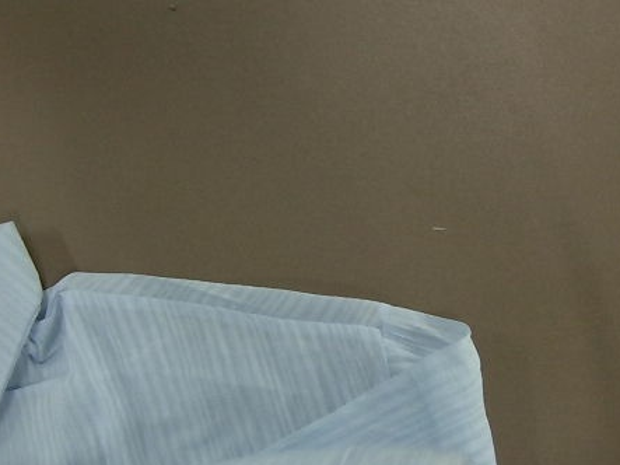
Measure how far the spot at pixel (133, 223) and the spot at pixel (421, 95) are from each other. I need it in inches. 5.6 in
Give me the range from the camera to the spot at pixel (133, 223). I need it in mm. 301 mm
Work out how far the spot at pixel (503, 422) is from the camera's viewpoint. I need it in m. 0.255 m
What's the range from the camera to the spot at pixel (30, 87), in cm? 32.3 cm
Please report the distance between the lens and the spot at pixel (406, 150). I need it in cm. 28.1 cm
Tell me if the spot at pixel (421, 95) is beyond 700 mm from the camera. No
